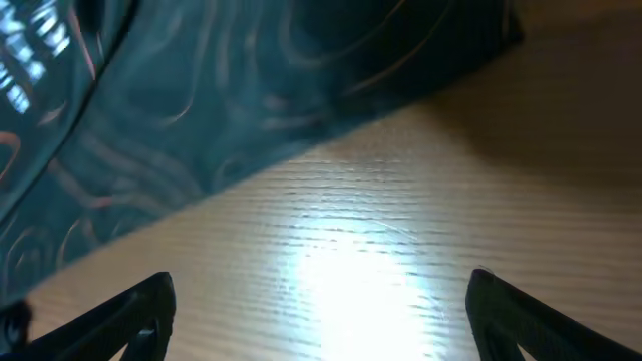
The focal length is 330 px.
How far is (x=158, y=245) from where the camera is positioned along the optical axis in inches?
7.70

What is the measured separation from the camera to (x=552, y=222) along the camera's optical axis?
5.14 inches

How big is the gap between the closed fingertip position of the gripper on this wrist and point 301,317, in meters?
0.09

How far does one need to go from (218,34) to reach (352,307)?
151mm

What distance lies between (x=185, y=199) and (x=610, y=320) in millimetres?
206

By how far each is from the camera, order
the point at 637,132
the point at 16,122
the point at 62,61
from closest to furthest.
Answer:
the point at 637,132 < the point at 62,61 < the point at 16,122

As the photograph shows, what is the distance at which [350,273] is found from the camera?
0.530ft

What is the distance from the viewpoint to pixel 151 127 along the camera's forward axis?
0.18m

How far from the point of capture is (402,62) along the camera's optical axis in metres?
0.14

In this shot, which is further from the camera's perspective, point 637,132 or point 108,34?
point 108,34

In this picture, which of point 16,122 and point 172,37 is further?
point 16,122

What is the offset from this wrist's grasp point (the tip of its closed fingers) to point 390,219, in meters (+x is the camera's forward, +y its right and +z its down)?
(0.055, 0.034, -0.016)

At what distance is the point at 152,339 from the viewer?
8.5cm

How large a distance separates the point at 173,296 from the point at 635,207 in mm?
166

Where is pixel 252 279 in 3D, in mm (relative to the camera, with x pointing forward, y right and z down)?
(180, -36, 55)

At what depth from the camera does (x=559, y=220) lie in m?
0.13

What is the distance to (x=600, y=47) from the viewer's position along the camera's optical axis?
0.12m

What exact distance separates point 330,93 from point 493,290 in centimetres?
10.1

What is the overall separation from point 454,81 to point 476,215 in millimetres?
57

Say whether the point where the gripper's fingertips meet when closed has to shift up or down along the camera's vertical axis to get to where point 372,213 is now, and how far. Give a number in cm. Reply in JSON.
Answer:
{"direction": "up", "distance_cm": 1.9}

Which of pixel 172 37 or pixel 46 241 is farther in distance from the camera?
pixel 46 241

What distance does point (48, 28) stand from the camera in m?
0.19

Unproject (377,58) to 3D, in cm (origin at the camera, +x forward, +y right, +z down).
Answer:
(13.9, 2.5, -5.1)

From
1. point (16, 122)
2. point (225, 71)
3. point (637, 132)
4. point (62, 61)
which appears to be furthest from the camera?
point (16, 122)

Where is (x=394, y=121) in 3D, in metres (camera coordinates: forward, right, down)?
(0.141, 0.033, -0.025)

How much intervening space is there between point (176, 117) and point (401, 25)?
12.2 cm

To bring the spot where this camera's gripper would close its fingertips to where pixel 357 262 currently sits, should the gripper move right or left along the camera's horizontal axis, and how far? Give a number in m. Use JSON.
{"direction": "right", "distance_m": 0.020}
